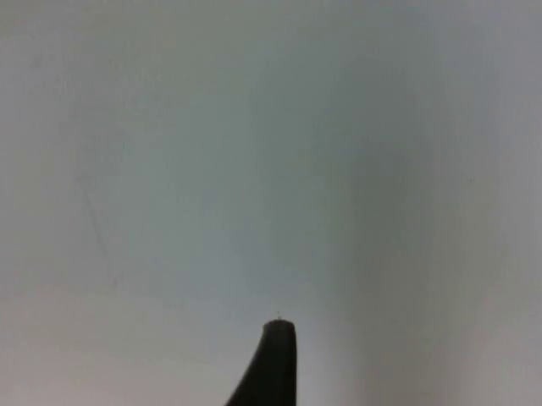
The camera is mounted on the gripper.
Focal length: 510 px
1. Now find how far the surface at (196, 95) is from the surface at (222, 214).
roughly 8.6 cm
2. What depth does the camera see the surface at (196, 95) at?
About 35.8 cm.
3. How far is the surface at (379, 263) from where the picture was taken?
Close to 32.5 cm.
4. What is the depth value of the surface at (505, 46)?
Approximately 33.3 cm.
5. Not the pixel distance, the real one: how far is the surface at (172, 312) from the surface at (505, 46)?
Roughly 27.4 cm.
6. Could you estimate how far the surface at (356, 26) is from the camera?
Depth: 34.9 cm.
